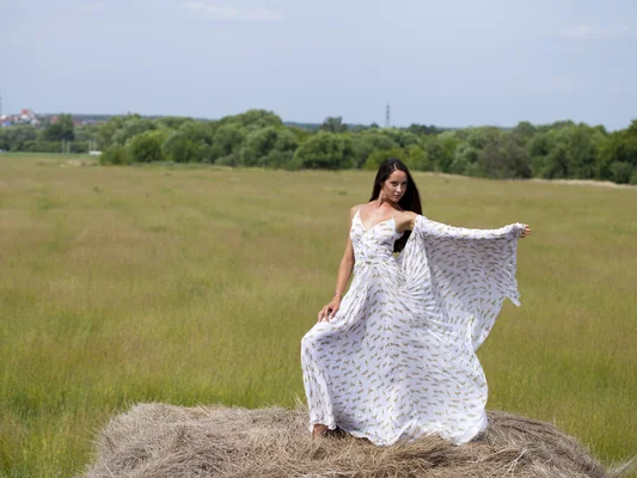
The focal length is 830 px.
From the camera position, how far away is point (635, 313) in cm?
1177

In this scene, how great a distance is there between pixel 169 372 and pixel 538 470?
443 centimetres

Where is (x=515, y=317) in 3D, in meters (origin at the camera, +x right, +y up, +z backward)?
(2.75, -1.09, -11.64)

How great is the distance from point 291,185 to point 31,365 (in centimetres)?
3371

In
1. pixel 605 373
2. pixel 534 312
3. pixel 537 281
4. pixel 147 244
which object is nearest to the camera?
pixel 605 373

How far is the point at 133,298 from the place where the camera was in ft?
39.6

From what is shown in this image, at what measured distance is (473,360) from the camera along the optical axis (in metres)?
5.39

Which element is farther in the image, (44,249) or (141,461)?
(44,249)

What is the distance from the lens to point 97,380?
8.01m

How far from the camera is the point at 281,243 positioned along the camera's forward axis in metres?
18.8

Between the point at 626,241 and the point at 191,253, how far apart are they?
10.6 meters

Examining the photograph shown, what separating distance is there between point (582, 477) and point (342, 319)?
1.71m

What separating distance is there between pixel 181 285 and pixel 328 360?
27.3 ft

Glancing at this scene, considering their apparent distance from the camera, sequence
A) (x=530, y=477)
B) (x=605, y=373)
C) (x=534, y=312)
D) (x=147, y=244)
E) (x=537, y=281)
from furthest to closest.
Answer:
(x=147, y=244)
(x=537, y=281)
(x=534, y=312)
(x=605, y=373)
(x=530, y=477)

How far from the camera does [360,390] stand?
17.4 ft

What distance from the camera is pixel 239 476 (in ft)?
15.1

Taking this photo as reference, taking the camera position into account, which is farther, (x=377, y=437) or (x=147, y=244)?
(x=147, y=244)

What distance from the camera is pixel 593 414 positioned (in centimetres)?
728

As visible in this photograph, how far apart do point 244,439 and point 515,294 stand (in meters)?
2.04

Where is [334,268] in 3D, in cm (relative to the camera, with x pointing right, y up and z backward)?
(29, -55, -1573)

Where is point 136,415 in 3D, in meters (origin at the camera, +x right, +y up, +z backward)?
(-1.28, -1.24, -5.87)

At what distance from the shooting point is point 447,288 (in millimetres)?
5587

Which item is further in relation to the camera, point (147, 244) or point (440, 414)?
point (147, 244)
